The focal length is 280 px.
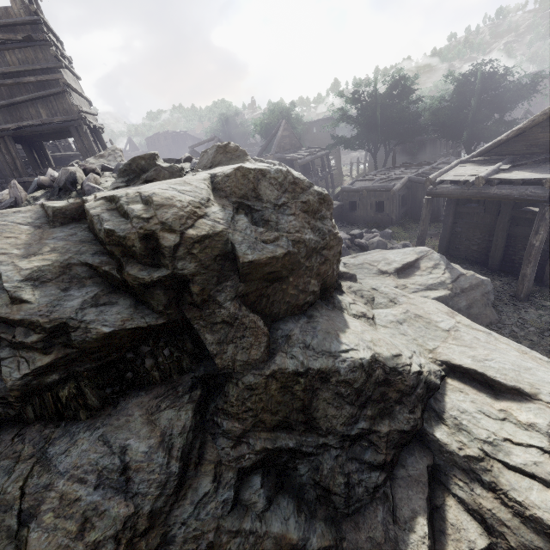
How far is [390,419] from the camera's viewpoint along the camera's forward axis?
5.50 m

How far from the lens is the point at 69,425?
4.64 metres

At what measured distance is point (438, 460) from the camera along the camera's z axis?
5.34 meters

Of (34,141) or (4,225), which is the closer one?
(4,225)

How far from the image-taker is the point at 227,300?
5191 mm

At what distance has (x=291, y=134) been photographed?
31.1m

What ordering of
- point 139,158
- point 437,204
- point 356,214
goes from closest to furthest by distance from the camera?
point 139,158 → point 437,204 → point 356,214

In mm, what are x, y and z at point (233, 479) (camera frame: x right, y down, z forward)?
(-707, 3462, 4664)

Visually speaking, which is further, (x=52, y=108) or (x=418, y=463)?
(x=52, y=108)

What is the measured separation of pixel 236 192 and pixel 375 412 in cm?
541

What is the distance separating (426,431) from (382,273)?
6.81 m

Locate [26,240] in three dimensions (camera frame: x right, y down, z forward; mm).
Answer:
(-4594, -643, 5078)

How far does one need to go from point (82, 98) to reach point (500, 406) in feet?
66.5

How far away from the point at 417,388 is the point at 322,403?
2101 millimetres

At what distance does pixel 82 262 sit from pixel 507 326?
12.9 metres

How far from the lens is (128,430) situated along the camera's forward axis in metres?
4.53

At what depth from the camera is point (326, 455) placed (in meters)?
5.19

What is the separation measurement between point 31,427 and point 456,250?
17.9 m

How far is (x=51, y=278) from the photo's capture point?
186 inches

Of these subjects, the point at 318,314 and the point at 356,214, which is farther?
the point at 356,214

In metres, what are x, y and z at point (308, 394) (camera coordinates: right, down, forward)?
(0.63, 2.23, 5.11)

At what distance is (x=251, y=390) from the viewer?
5008mm

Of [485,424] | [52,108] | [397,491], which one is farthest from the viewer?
[52,108]
